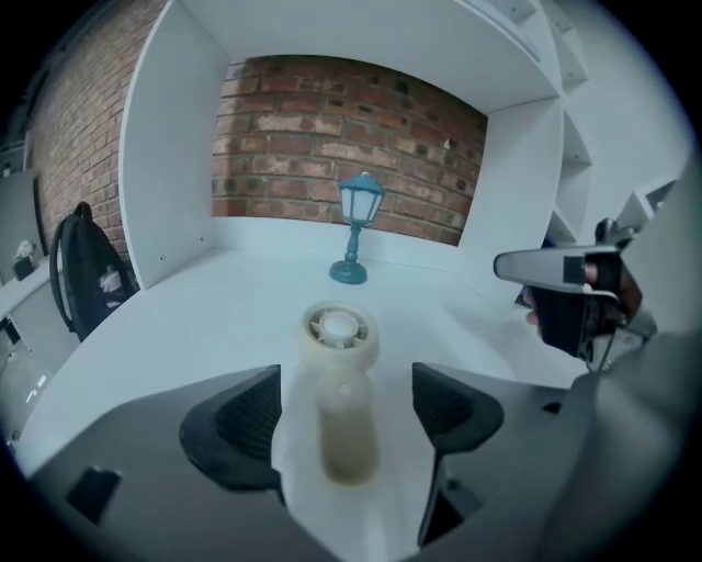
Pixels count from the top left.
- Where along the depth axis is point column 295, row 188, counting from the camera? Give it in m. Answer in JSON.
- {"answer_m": 0.414}
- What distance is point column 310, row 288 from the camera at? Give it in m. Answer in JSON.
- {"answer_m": 0.283}
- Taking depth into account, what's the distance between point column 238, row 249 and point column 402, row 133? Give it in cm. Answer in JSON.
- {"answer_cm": 55.6}
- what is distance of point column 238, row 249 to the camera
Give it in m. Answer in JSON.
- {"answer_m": 0.378}
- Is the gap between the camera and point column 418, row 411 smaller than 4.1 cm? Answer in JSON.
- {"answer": false}
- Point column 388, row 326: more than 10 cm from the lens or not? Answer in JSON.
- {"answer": true}
